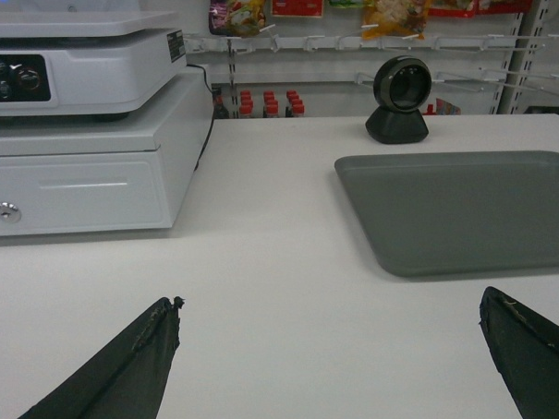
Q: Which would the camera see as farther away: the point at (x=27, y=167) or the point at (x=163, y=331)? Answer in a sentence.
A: It's the point at (x=27, y=167).
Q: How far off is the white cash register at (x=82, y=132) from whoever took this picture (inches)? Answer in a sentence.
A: It's roughly 13.4 inches from the lens.
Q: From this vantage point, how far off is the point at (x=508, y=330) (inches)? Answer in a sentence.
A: I'd estimate 3.4 inches.
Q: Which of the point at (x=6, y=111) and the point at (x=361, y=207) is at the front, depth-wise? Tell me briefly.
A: Closer: the point at (x=6, y=111)
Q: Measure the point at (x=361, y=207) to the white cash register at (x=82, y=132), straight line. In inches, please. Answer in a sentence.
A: I get 11.6 inches.
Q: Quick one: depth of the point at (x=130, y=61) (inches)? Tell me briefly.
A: About 12.9 inches.
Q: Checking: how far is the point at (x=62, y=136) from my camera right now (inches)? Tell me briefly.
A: About 13.0 inches.
